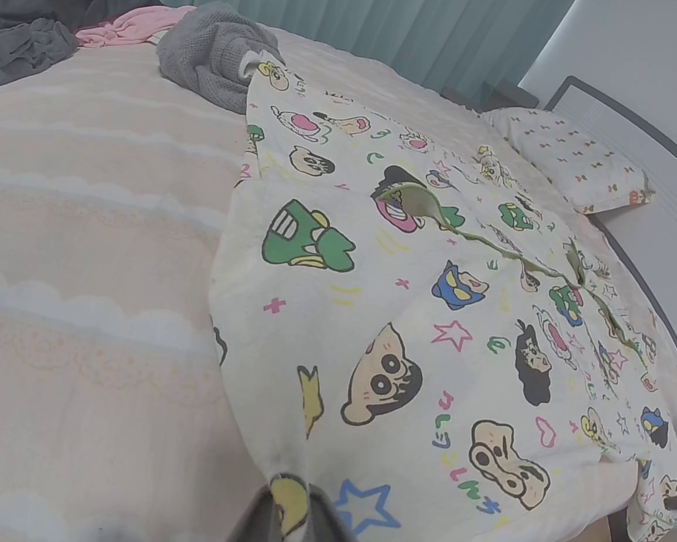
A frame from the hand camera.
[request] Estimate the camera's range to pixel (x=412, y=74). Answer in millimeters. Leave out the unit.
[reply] 1532
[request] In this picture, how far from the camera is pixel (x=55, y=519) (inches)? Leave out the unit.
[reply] 2
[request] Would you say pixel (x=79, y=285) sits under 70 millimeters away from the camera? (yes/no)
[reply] No
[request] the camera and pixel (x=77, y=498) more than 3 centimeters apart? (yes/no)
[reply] Yes
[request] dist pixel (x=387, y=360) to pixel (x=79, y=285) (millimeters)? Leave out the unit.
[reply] 135
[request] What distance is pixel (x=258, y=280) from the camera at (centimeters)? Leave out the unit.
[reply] 12
